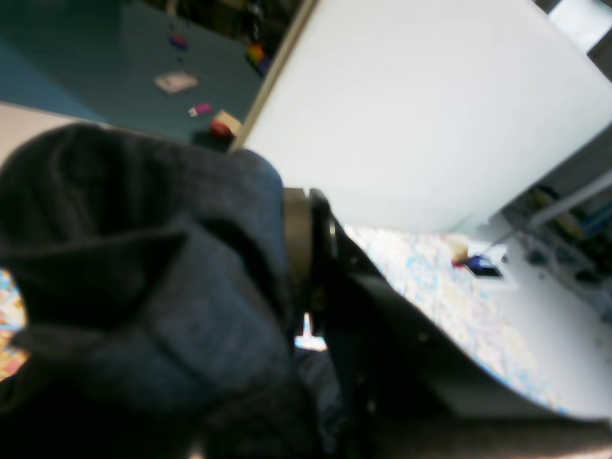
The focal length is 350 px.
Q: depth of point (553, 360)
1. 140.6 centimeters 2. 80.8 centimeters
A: 2. 80.8 centimeters
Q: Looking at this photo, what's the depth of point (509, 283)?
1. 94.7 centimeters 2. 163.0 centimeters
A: 1. 94.7 centimeters
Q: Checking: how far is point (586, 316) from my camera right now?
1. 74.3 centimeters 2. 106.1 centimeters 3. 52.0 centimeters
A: 2. 106.1 centimeters
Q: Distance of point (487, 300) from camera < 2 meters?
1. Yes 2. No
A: 1. Yes
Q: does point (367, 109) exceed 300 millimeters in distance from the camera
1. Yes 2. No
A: 1. Yes
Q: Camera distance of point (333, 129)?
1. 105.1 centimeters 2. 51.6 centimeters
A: 2. 51.6 centimeters
